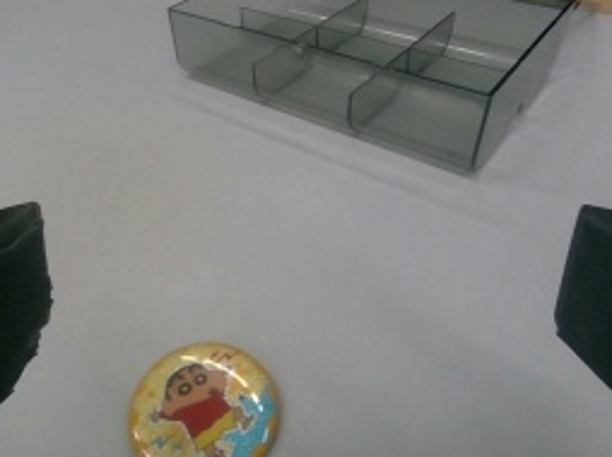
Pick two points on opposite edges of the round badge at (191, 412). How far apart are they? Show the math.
Physical size ~ 4.3 cm
Endpoints: (131, 412), (278, 412)
Apparent size = 278 - 131 = 147 px
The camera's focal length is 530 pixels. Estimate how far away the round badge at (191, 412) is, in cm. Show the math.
Depth = focal length * physical size / apparent size = 530 * 4.3 / 147 = 15.5 cm
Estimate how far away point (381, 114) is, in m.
0.243
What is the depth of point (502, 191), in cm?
22.5
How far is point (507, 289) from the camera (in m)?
0.184
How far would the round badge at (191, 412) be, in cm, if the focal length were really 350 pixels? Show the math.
Depth = focal length * physical size / apparent size = 350 * 4.3 / 147 = 10.2 cm
